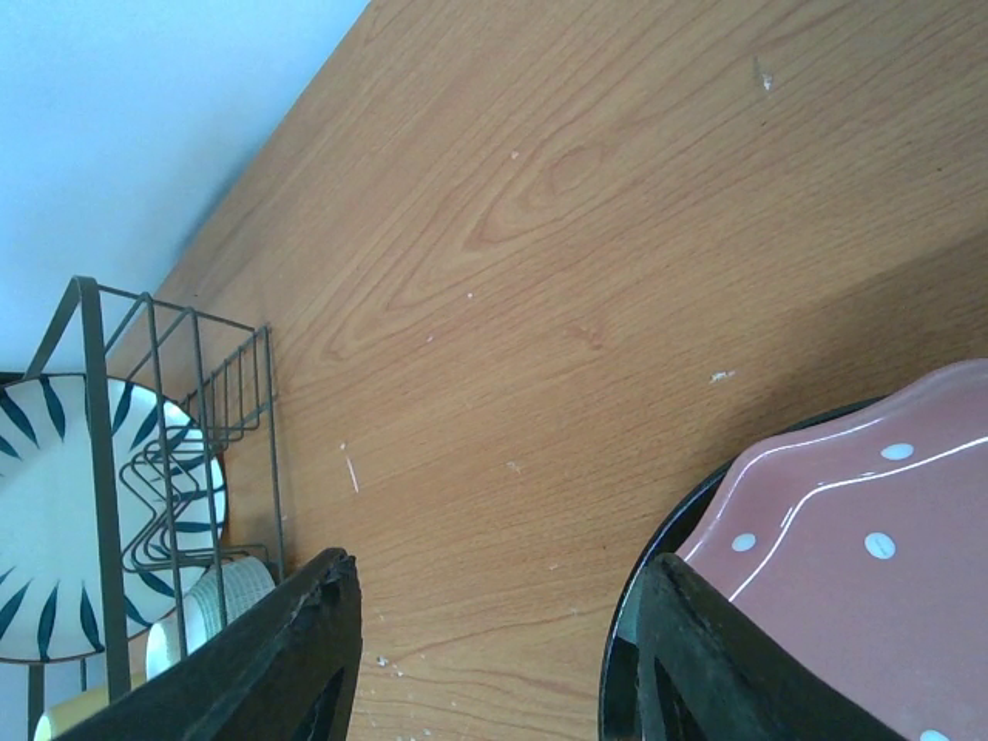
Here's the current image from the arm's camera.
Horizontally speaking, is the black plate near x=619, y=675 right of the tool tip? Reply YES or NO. YES
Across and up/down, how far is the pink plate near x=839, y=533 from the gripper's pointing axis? Move the gripper 0.083 m right and 0.032 m down.
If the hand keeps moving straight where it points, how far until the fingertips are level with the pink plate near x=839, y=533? About 0.043 m, forward only.
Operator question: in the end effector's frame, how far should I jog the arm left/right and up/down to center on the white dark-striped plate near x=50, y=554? Go 0.308 m left and 0.230 m down.
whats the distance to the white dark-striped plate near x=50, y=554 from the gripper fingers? Distance is 0.448 m.
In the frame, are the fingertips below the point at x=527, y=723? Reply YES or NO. NO.
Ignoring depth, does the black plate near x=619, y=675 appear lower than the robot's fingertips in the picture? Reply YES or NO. YES.
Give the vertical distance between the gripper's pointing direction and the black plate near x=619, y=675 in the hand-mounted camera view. Estimate: 0.106 m down.
